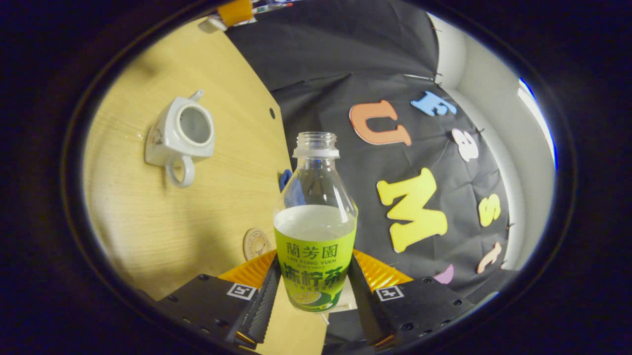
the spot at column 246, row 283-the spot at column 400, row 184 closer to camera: spot at column 246, row 283
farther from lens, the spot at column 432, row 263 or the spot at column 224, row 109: spot at column 432, row 263
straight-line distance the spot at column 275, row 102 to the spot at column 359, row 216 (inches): 32
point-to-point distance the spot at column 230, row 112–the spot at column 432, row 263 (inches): 38
